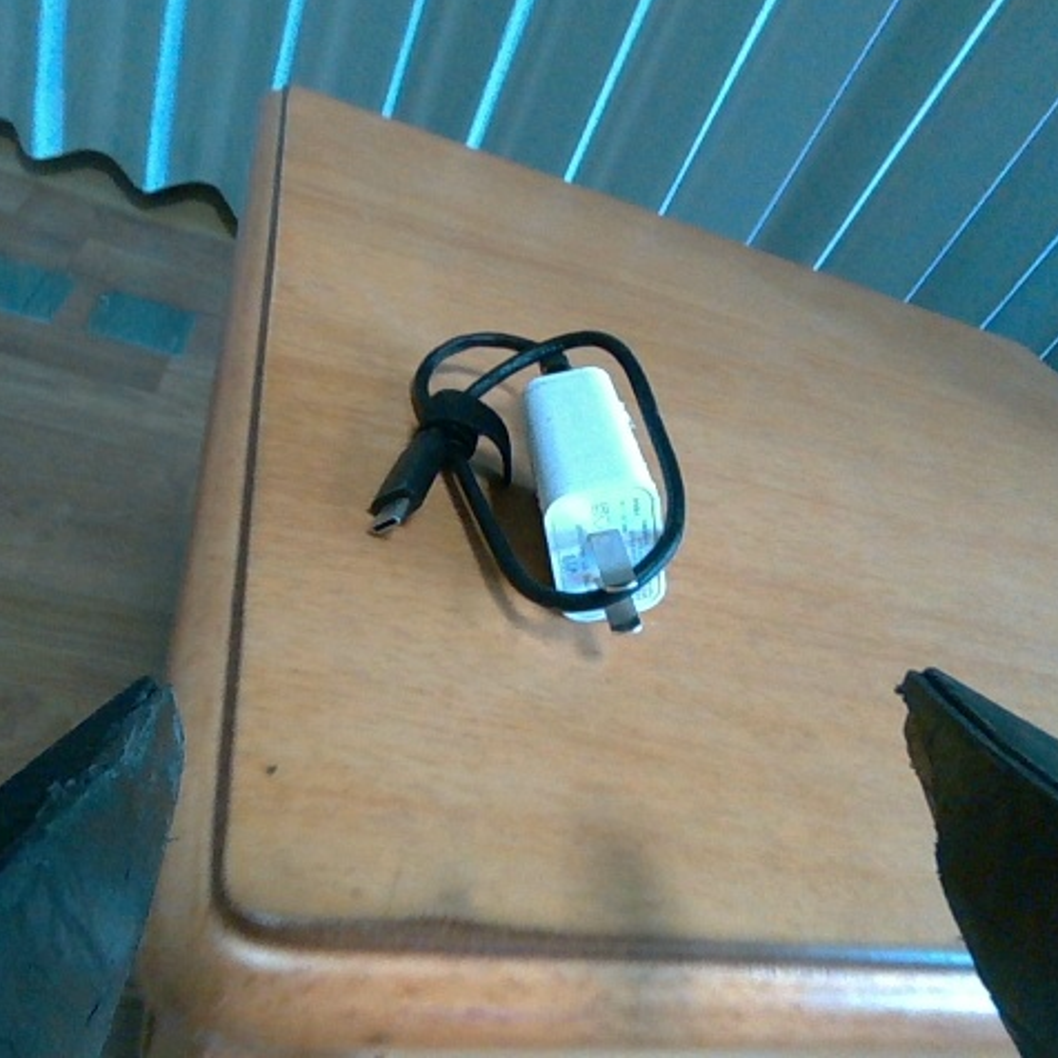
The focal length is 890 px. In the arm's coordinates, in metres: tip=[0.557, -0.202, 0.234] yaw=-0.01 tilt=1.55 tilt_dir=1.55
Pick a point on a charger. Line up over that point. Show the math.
Charger: pixel (590, 492)
Spot straight below the gripper: (384, 960)
Error right in the image: about 0.026 m
Error up in the image: about 0.085 m
Image right, in the arm's axes = (cos(yaw), sin(yaw)) = (cos(-0.01), sin(-0.01)) = (1.000, -0.010)
Image up, in the arm's axes = (-sin(yaw), cos(yaw)) = (0.010, 1.000)
Move = error right * image right + error up * image up = 0.026 * (1.000, -0.010) + 0.085 * (0.010, 1.000) = (0.027, 0.085) m
Goal = tip + move = (0.557, -0.202) + (0.027, 0.085) = (0.584, -0.117) m
Distance to move = sqrt(0.027^2 + 0.085^2) = 0.089 m
Lined up to begin with (within 0.02 m)? 0.089 >= 0.02, so no
